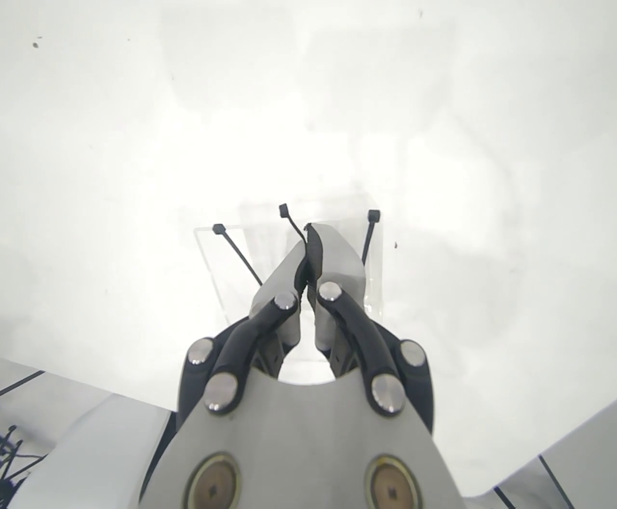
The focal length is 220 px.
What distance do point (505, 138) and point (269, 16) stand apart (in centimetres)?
12.6

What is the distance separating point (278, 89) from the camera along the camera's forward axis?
112 mm

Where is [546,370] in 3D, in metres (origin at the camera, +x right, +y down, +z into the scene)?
(0.170, 0.100, 0.163)

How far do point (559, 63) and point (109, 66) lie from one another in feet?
0.729

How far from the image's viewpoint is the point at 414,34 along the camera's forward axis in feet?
0.310

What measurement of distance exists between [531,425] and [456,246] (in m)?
0.201

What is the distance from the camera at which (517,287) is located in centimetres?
13.8

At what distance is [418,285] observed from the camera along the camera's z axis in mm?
148

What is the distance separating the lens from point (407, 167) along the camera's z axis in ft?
0.386

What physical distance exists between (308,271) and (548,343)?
18.2cm

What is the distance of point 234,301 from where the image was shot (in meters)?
0.183

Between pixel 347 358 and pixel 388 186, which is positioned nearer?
pixel 347 358

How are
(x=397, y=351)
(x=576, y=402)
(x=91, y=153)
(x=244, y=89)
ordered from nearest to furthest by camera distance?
(x=397, y=351), (x=244, y=89), (x=91, y=153), (x=576, y=402)

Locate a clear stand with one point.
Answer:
(212,270)

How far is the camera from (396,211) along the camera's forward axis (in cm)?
12.9

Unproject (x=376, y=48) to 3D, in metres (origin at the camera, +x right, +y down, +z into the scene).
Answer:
(0.025, -0.087, 0.098)

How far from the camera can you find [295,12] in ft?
0.320
